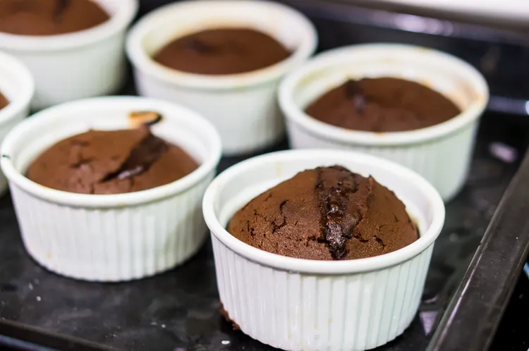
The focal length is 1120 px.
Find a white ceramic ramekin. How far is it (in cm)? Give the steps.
Position in the image: (396, 146)
Edge pixels: (282, 83), (477, 128)
Apparent size = √((477 − 282)² + (128 − 83)²) = 200 px
True size ≈ 9.1 cm
Distance from the camera = focal length × true size / apparent size = 1120 × 9.1 / 200 = 51.0 cm
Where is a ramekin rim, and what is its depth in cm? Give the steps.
Position in the image: (323, 265)
Edge pixels: (204, 214), (441, 227)
Apparent size = √((441 − 204)² + (227 − 214)²) = 237 px
True size ≈ 8.6 cm
Distance from the camera = focal length × true size / apparent size = 1120 × 8.6 / 237 = 40.6 cm
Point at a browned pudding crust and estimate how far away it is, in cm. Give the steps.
Position in the image: (325, 218)
Edge pixels: (232, 218), (408, 218)
Apparent size = 408 − 232 = 176 px
True size ≈ 6.6 cm
Distance from the camera = focal length × true size / apparent size = 1120 × 6.6 / 176 = 42.0 cm
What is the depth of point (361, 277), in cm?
39.8
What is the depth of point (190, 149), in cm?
49.4
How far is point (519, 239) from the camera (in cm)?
41.6
